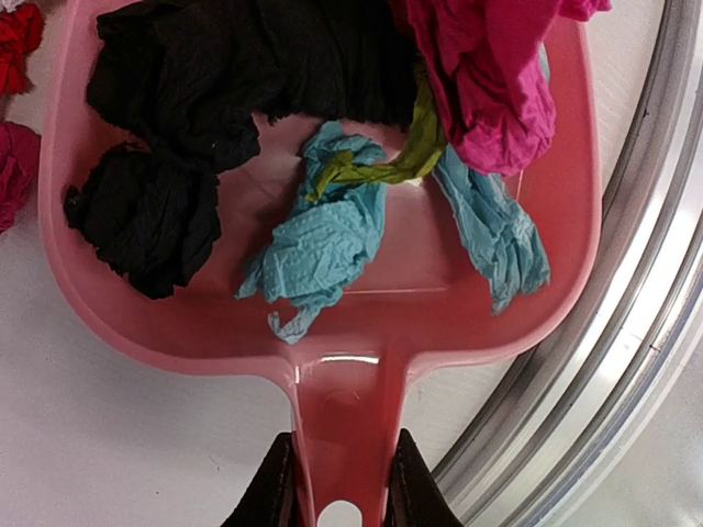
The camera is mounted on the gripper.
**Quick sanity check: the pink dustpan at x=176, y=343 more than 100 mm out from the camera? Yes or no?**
No

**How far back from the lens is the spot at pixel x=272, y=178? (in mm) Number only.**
92

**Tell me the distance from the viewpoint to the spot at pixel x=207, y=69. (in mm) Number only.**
67

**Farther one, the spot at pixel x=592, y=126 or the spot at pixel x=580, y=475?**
spot at pixel x=580, y=475

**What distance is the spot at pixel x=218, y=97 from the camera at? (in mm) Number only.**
68

